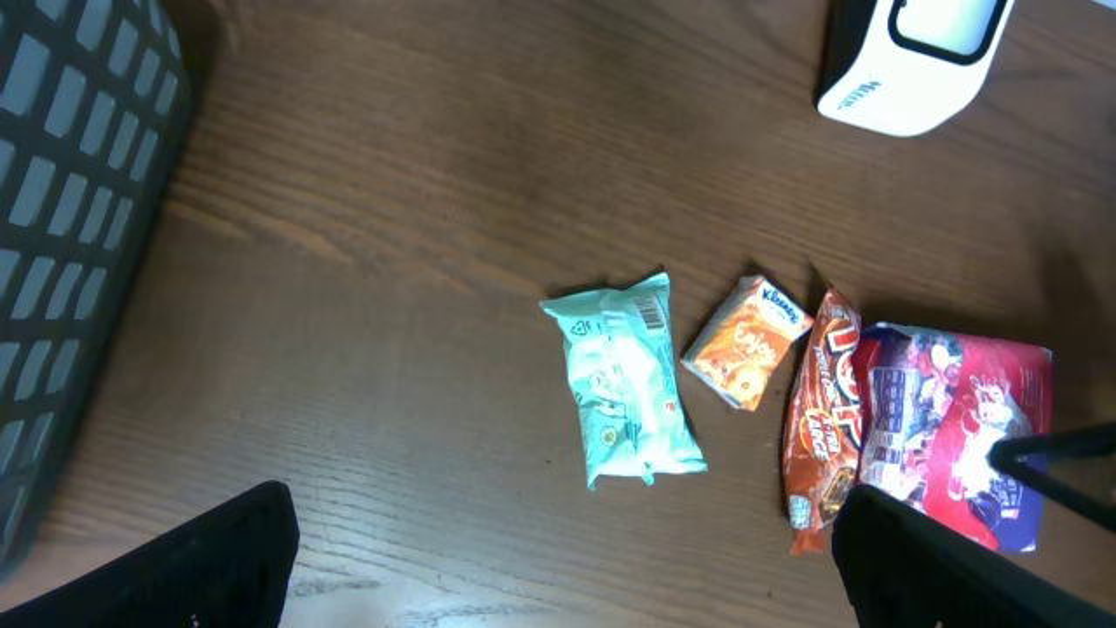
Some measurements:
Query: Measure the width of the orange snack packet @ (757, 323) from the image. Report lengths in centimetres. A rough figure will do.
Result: About 5 centimetres.
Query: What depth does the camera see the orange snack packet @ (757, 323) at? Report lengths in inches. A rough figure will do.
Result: The orange snack packet @ (757, 323) sits about 14 inches away.
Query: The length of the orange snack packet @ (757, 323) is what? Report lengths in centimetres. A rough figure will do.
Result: Around 7 centimetres long.
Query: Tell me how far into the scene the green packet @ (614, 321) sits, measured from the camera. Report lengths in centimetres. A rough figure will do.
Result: It's 34 centimetres away.
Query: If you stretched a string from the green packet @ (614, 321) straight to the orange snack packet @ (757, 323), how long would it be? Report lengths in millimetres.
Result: Looks like 90 millimetres.
